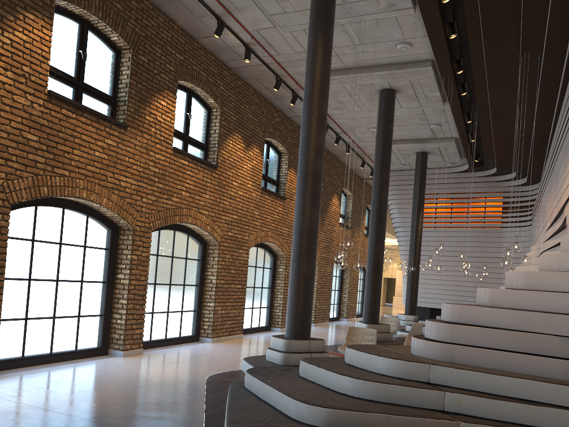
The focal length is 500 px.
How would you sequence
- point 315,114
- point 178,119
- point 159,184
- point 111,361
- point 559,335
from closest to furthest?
point 559,335 < point 315,114 < point 111,361 < point 159,184 < point 178,119

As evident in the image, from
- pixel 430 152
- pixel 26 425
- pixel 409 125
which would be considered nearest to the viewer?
pixel 26 425

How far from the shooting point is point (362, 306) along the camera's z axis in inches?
941

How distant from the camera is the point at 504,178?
17.6 meters

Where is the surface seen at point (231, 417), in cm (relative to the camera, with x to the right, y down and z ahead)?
(-44, 168, 396)

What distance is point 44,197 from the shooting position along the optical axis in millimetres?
6945

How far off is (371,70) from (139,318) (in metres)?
6.89

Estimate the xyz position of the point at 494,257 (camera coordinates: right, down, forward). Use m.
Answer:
(7.37, 1.53, 17.48)

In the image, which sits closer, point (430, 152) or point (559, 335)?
point (559, 335)

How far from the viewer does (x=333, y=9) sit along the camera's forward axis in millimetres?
7638

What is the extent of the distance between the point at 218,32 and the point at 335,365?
6694 mm

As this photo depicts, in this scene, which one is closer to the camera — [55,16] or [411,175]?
[55,16]

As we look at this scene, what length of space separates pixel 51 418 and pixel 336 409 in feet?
9.40

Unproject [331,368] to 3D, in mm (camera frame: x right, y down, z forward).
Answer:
(446, 1476, 4637)

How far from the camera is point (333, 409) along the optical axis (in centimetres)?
385

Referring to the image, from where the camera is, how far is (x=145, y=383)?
6.51 metres

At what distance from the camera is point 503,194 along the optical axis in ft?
58.4

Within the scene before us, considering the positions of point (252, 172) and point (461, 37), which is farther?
point (252, 172)

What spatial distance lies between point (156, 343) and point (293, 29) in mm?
6407

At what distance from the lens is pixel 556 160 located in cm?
861

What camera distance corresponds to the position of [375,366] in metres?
4.52

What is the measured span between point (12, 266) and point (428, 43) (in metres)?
8.07

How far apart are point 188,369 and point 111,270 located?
2252 mm
